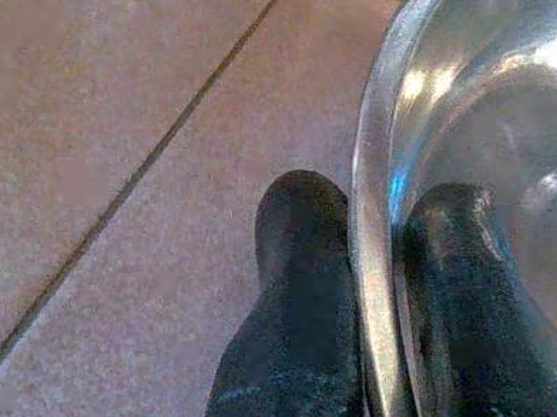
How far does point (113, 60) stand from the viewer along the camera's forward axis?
14.8 cm

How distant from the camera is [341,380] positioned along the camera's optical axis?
0.194 feet

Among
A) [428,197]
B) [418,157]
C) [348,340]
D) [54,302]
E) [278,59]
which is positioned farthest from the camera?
[278,59]

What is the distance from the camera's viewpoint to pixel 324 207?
85 millimetres

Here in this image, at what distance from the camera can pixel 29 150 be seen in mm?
125

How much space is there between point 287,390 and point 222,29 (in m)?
0.13

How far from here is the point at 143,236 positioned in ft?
0.40

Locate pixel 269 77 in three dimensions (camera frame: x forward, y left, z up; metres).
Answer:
(0.163, 0.002, 0.037)

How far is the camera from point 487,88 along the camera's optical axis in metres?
0.14

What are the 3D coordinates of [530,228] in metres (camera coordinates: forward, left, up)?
(0.133, -0.061, -0.005)

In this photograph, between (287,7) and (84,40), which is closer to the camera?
(84,40)

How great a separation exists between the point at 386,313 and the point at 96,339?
0.06 m

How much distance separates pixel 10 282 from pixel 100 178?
29 mm

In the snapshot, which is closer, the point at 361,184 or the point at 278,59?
the point at 361,184

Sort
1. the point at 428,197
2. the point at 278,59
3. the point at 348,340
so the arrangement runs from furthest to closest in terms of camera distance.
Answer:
the point at 278,59
the point at 428,197
the point at 348,340

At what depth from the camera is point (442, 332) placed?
6.5 cm

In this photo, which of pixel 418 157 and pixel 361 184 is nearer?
pixel 361 184

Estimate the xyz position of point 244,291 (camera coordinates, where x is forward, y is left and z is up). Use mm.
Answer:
(121, 7, -17)

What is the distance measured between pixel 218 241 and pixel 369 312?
0.198 ft

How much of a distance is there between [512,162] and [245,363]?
0.331ft

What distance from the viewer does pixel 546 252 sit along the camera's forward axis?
0.13m

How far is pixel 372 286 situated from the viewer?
72 millimetres
